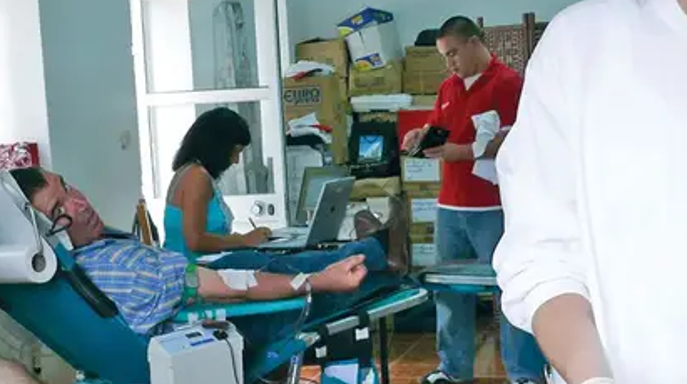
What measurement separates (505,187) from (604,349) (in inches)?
9.6

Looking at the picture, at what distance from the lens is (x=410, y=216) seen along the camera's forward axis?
717 cm

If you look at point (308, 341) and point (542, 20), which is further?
point (542, 20)

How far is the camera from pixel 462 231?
536 centimetres

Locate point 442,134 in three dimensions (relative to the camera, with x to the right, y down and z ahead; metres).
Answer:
(0.45, -0.26, 5.49)

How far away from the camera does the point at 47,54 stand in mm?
5584

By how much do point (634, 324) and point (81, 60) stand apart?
4859 mm

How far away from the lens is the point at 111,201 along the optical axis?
6.08 meters

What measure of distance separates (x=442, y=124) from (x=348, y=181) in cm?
84

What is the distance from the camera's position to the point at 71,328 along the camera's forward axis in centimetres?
310

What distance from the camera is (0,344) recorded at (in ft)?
15.9

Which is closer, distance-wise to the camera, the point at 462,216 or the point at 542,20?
the point at 462,216

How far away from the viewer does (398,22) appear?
27.9 feet

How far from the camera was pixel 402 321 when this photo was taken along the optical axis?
253 inches

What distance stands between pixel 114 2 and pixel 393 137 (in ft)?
6.54

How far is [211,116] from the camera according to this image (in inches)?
182

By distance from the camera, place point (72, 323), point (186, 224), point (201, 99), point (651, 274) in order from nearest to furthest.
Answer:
point (651, 274) < point (72, 323) < point (186, 224) < point (201, 99)

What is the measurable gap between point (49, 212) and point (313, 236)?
147cm

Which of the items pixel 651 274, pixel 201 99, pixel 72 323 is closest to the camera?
pixel 651 274

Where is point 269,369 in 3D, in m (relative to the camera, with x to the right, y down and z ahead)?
(-0.19, 0.47, 3.23)

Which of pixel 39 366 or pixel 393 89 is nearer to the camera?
pixel 39 366

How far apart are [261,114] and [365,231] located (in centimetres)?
177

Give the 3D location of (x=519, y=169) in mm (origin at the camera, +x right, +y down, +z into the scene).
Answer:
(212, -27, 1459)
